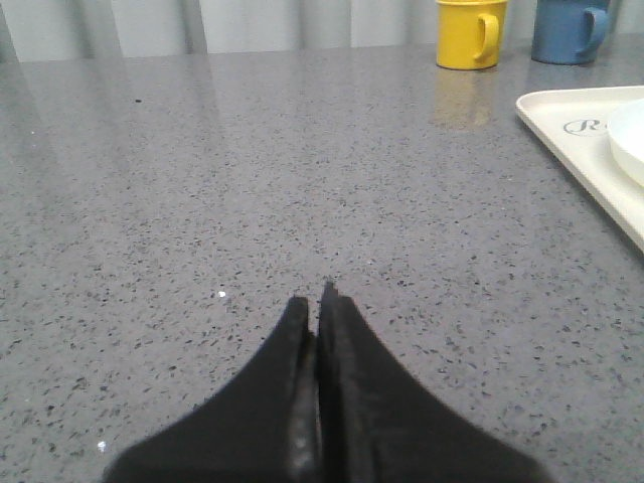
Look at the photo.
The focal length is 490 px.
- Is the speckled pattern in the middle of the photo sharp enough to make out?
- Yes, the individual speckles there are clearly visible.
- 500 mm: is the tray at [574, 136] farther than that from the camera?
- no
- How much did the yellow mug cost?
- Can't tell from the photo.
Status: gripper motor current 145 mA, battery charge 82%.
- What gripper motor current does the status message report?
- 145 mA
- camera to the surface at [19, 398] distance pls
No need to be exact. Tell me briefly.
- In this image, the depth of the surface at [19, 398] is roughly 177 mm.
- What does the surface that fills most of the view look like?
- Grey, speckled, like granite
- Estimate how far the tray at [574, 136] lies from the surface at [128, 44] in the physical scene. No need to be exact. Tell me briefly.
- The distance separating the surface at [128, 44] and the tray at [574, 136] is roughly 576 mm.
